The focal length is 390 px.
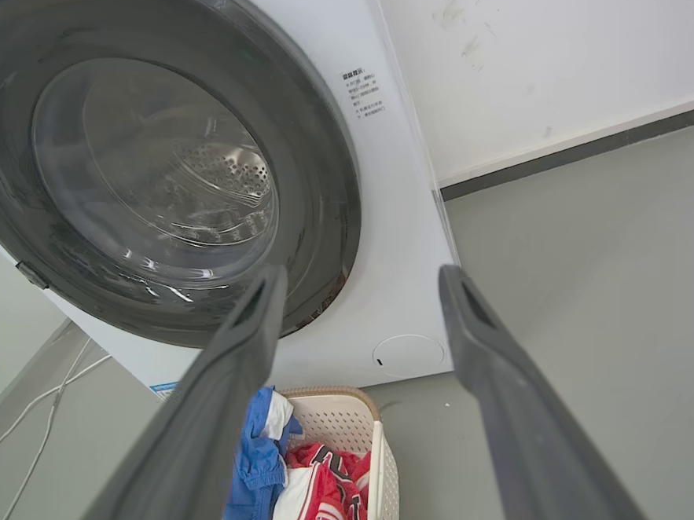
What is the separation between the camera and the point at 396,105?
0.390 metres

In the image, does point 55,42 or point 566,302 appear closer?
point 55,42

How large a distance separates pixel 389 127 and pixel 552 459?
1.259ft

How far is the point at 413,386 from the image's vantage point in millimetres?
695

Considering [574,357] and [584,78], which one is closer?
[574,357]

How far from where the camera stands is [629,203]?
827 millimetres

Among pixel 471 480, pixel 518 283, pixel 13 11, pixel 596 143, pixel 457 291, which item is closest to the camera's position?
pixel 457 291

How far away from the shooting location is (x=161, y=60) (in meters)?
0.362

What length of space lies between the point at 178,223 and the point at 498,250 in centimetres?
67.4

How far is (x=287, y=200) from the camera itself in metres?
0.442

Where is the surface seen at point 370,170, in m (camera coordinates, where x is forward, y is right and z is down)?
(0.435, 0.026, -0.102)

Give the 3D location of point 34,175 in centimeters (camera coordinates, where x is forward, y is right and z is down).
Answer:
(48.4, -39.4, -10.7)

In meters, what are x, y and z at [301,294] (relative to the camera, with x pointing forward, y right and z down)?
(0.499, -0.059, 0.045)

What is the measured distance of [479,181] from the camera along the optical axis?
3.504 ft

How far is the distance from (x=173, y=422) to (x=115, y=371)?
1.270m

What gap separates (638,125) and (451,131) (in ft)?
1.525

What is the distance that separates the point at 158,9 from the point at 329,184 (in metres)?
0.208

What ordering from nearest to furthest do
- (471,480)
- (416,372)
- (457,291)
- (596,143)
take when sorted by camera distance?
1. (457,291)
2. (471,480)
3. (416,372)
4. (596,143)

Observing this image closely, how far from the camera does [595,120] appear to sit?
950 millimetres

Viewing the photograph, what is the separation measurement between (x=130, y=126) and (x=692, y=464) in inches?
31.64

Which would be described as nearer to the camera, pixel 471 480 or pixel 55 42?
pixel 55 42

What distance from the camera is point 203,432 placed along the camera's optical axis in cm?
6.9

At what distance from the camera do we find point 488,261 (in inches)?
34.29
